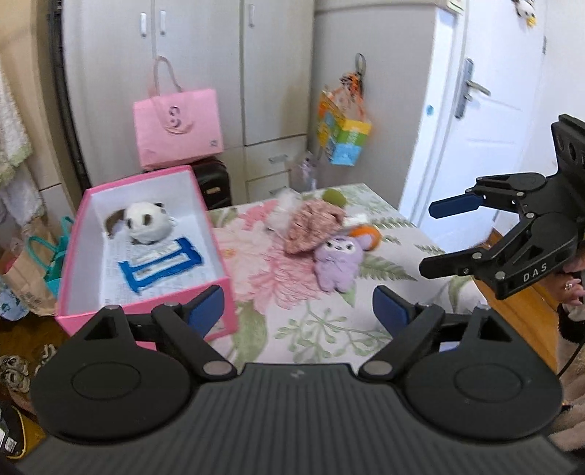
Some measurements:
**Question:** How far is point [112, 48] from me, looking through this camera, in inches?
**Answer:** 20.7

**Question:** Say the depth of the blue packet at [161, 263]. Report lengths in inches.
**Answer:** 13.0

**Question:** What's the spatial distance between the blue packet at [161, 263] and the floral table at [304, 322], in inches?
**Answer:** 7.9

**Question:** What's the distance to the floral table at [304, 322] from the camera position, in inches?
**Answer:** 11.2

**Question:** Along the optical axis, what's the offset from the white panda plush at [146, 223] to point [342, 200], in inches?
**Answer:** 5.3

